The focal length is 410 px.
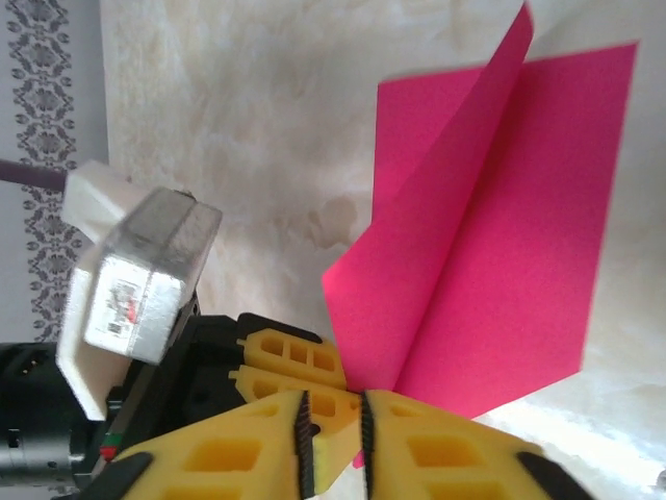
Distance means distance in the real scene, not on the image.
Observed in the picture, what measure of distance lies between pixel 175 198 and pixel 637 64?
0.455 ft

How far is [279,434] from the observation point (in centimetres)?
6.9

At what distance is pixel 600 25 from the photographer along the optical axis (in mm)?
116

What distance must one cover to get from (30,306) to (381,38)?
65.4 cm

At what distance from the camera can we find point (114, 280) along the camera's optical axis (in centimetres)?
10.8

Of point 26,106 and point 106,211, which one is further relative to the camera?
point 26,106

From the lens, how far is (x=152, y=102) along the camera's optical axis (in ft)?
1.390

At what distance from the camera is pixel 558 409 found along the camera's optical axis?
0.134m

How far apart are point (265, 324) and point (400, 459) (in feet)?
0.415

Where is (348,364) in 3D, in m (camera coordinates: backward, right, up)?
(-0.155, 0.006, -0.041)

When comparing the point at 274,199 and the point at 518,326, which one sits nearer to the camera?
the point at 518,326

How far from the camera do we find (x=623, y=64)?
11.3cm

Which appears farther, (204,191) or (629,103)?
(204,191)

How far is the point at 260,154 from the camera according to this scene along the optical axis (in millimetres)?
266

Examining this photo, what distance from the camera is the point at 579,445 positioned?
0.130 meters

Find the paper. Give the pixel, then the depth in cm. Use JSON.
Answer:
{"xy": [489, 239], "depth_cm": 14.7}

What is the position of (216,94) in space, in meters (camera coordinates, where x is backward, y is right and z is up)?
(-0.308, -0.088, 0.121)

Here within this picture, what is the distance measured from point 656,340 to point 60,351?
17.1 centimetres
